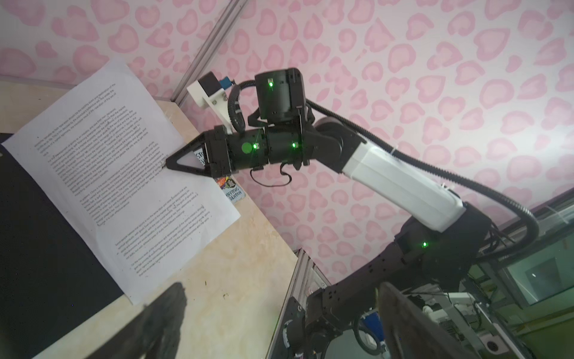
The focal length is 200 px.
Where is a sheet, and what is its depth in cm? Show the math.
Pixel: (146, 213)
Edge pixels: (60, 98), (190, 258)
Size in pixels = √((190 − 60)² + (258 − 98)²) = 206 px
Physical size ≈ 29.0 cm
Depth = focal length × physical size / size in pixels = 200 × 29.0 / 206 = 28.2 cm
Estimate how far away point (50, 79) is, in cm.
44.5
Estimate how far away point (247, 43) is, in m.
0.68
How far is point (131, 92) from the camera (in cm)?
31.2
